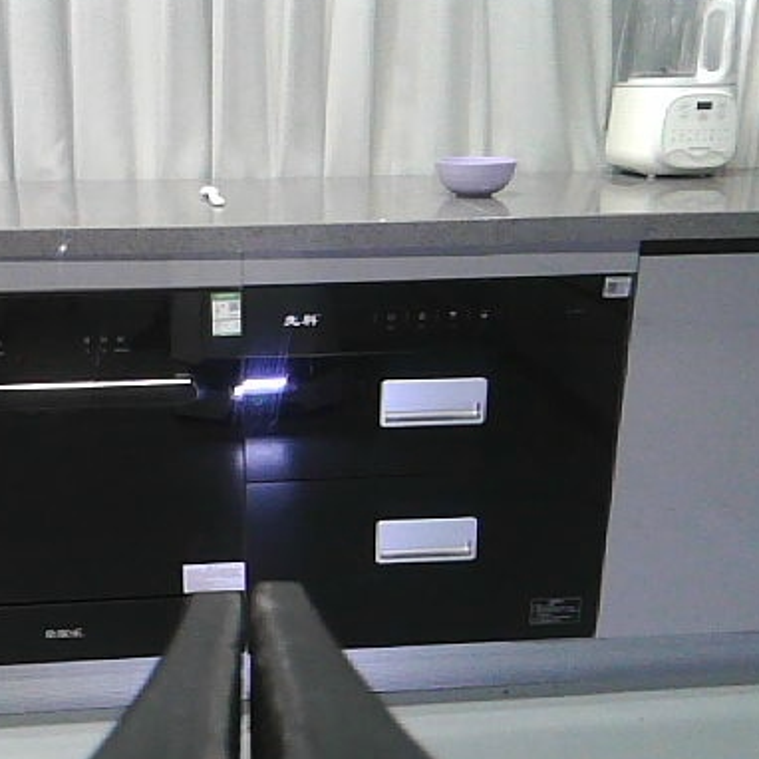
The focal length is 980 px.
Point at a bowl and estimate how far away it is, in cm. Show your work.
Location: (475, 177)
Edge pixels: (440, 175), (511, 175)
Size in pixels = 511 - 440 = 71 px
True size ≈ 11.3 cm
Distance from the camera = focal length × true size / size in pixels = 980 × 11.3 / 71 = 156.0 cm
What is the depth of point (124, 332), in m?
1.430
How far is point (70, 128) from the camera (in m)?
1.945
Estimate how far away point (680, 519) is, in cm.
160.3
